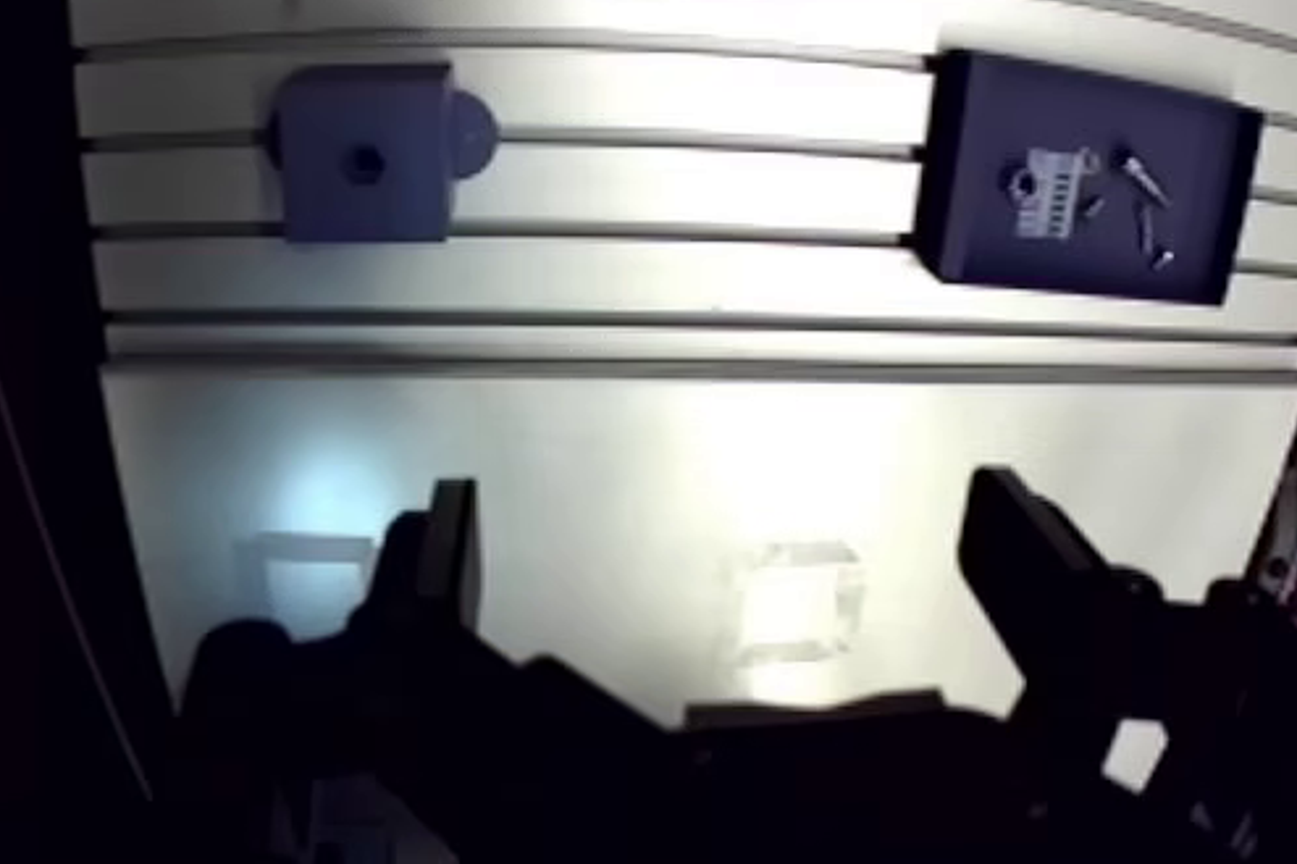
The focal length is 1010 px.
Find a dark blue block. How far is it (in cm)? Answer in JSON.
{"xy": [379, 135], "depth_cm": 43.2}
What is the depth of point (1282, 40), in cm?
48.2
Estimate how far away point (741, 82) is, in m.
0.494
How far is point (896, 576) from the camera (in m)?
0.613
